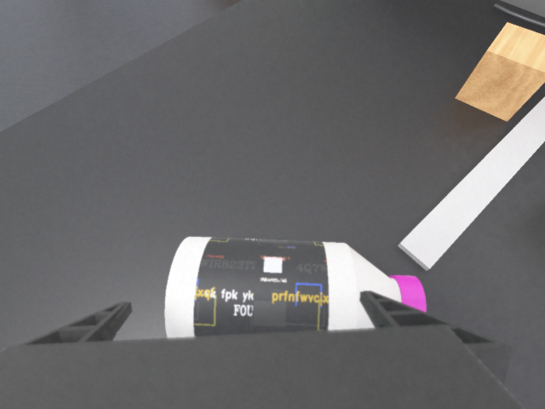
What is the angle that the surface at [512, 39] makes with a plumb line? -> 90°
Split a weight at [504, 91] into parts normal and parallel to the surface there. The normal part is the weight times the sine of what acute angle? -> 0°
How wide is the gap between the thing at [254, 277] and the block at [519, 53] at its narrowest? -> 219 mm
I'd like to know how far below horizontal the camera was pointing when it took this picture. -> 62°
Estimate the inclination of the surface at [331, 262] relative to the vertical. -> 68°
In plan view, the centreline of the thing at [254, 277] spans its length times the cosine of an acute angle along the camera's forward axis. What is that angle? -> 85°
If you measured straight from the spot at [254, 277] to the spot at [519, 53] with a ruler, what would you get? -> 306 mm
